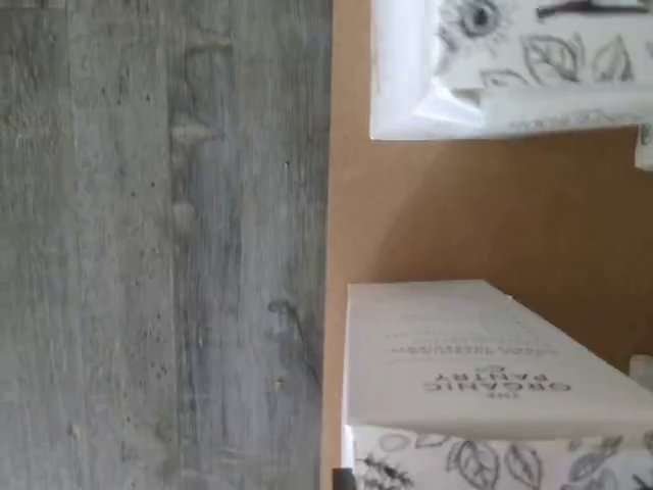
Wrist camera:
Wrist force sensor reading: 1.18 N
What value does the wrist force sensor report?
The wrist force sensor reports 1.18 N.

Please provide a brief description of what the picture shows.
White cartons decorated with dark botanical drawings rest on a brown surface beside a grey wood-grain floor.

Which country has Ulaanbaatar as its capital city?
Ulaanbaatar is the capital city of Mongolia.

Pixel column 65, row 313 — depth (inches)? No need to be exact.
15 in.

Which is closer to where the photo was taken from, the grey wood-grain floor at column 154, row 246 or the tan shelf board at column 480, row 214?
The tan shelf board.

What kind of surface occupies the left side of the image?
Grey wood-grain flooring

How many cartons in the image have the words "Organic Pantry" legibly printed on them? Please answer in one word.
One

